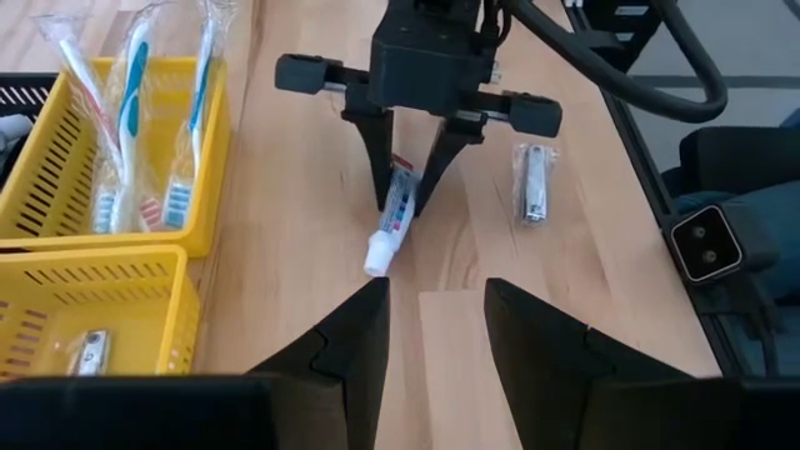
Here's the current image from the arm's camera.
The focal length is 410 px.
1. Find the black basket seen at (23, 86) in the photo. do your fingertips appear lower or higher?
lower
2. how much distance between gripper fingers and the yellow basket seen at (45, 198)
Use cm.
28.2 cm
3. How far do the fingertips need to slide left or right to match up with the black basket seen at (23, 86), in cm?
left: 28.7 cm
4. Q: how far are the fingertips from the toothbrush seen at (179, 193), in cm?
22.3 cm
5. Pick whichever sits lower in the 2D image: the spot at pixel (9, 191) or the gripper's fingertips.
the gripper's fingertips
